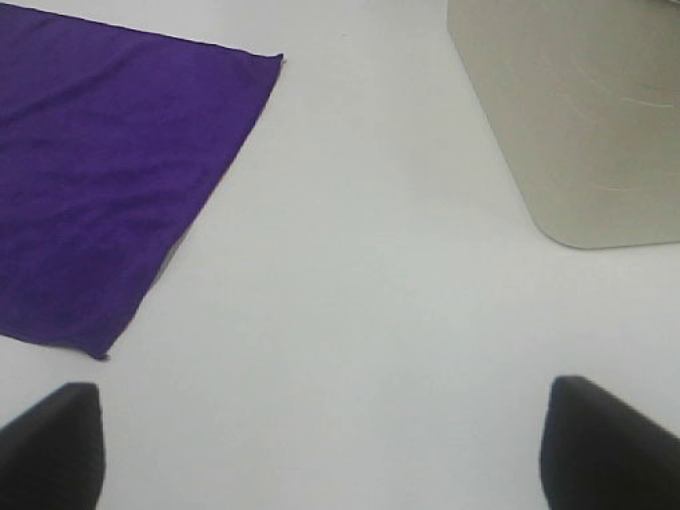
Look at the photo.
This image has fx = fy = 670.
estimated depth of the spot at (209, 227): 46 cm
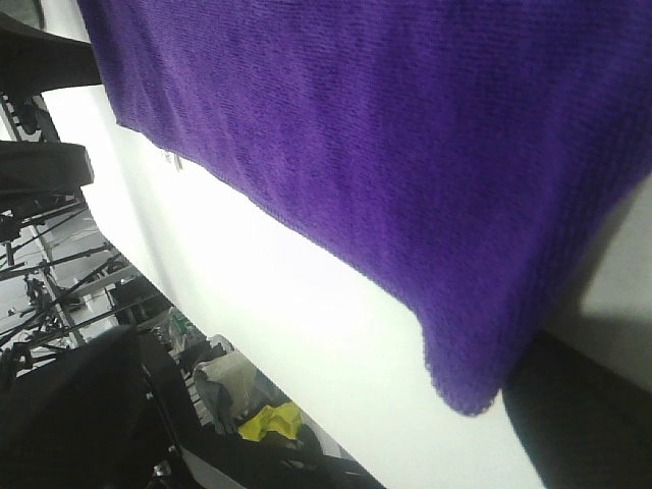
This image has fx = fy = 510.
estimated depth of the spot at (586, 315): 10 cm
